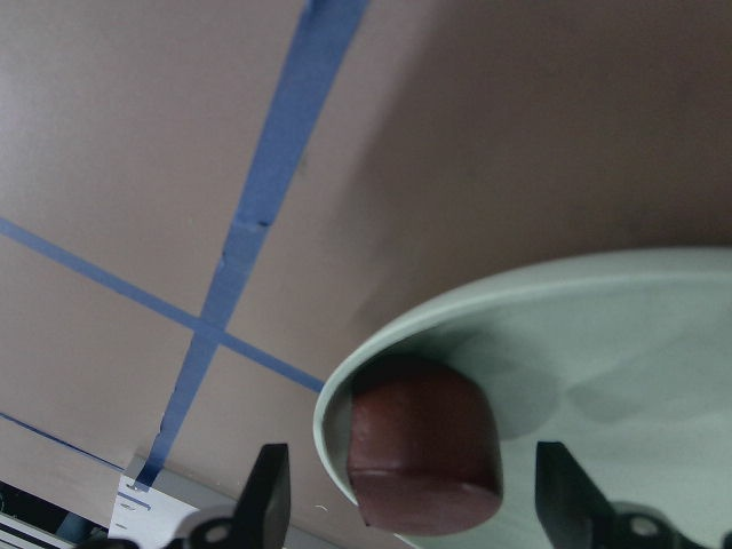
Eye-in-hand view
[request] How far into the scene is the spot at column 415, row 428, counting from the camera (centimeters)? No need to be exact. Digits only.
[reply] 13
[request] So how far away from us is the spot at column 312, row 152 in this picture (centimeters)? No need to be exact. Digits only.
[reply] 12
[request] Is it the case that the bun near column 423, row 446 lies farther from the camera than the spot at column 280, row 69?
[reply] yep
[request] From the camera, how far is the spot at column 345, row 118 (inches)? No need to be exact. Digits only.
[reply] 4
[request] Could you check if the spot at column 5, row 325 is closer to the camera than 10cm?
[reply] nope
